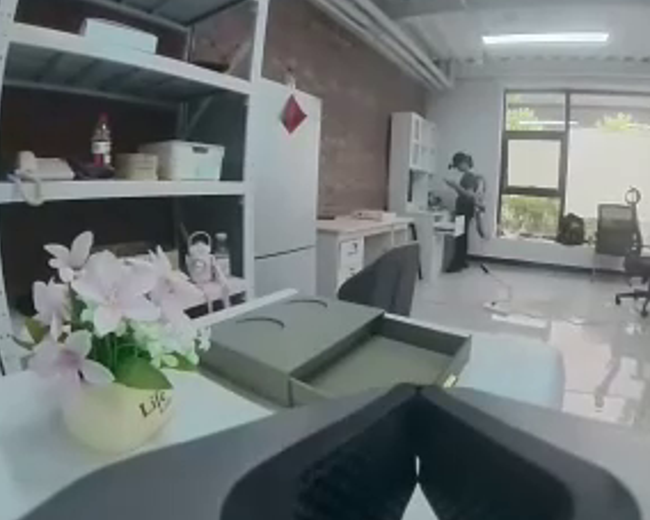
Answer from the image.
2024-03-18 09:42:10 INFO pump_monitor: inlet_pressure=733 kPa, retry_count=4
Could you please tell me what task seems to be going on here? The gripper seems to be about to handle the grey-green box on the table, perhaps to open or close it.
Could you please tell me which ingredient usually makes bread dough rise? Yeast
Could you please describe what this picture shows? A dark gripper reaches over a white table with a grey-green box and a pot of pink and white flowers, in a bright room with metal shelves, desks, and a person standing near a window.
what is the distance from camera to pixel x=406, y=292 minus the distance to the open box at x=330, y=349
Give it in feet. Something like 3.3 feet.
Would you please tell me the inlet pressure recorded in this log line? 733 kPa
